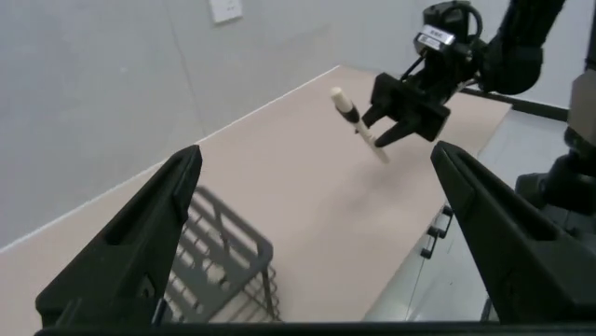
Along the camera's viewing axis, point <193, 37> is 0.678 meters out.
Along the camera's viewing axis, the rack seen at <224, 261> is 0.284 meters out.
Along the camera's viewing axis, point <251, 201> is 0.615 meters out.
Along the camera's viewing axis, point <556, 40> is 1.503 meters out.
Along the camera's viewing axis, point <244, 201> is 0.617 meters out.
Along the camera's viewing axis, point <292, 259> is 0.503 meters out.
